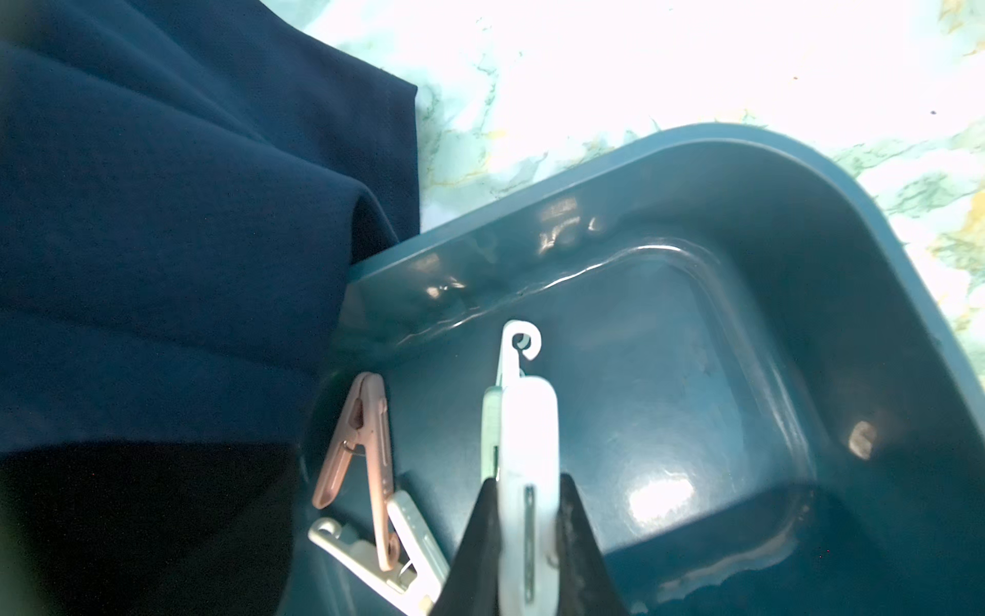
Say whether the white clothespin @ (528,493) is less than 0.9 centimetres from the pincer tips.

No.

